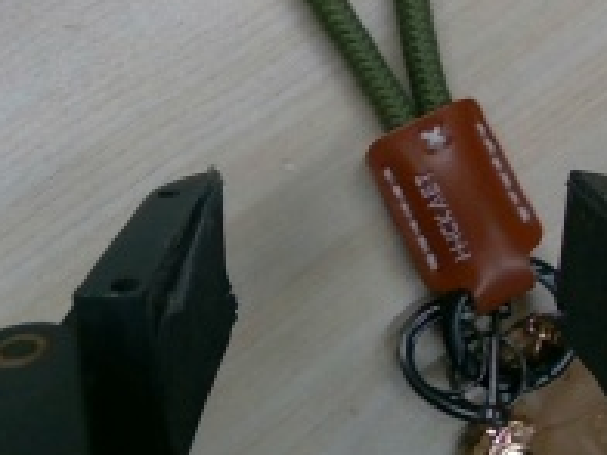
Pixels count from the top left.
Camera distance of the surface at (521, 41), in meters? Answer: 0.136 m
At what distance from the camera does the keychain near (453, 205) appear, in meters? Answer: 0.125 m
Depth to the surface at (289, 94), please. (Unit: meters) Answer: 0.131 m
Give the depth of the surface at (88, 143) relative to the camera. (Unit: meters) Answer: 0.127 m
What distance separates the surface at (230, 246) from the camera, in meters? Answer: 0.131 m
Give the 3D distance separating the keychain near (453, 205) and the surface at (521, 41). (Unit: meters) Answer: 0.041 m
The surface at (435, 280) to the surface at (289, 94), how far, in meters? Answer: 0.046 m
